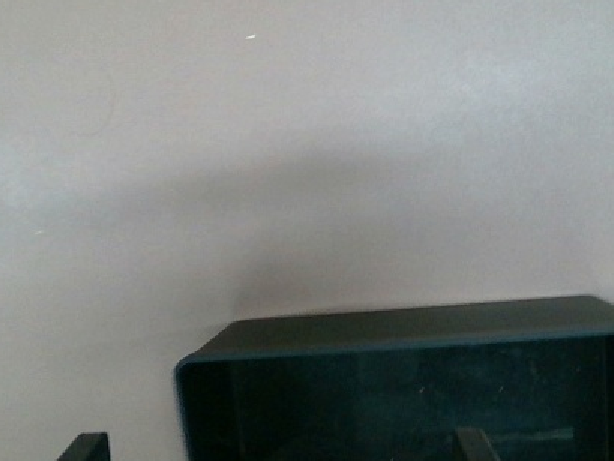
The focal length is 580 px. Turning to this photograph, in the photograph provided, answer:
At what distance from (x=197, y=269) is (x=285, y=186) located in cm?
10.2

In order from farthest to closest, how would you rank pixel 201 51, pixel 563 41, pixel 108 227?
pixel 108 227
pixel 201 51
pixel 563 41

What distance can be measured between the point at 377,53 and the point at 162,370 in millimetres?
317

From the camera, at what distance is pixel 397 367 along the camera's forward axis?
1.546 ft

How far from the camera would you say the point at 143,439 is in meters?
0.518

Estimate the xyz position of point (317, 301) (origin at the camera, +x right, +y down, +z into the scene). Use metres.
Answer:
(0.009, 0.057, 0.475)

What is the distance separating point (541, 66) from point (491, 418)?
27.8 centimetres

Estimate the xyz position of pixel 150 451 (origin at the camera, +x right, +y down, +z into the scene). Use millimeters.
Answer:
(-139, 196, 519)

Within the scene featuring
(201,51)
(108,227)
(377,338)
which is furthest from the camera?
(108,227)

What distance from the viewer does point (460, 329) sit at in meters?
0.387

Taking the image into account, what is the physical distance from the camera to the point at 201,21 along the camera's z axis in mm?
448

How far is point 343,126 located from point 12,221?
0.291m

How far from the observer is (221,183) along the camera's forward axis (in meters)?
0.468

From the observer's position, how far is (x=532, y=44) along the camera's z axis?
1.373 ft

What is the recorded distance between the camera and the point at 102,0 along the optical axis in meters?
0.456

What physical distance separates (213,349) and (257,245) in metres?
0.101

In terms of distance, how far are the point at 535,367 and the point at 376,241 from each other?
0.161 m

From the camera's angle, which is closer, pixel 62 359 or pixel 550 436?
pixel 550 436

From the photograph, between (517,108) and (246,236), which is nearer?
(517,108)

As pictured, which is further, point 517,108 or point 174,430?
point 174,430

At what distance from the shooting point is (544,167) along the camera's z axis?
1.418 ft

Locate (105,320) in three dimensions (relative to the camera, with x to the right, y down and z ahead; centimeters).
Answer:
(-17.2, 7.7, 50.2)

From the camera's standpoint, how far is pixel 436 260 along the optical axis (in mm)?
456
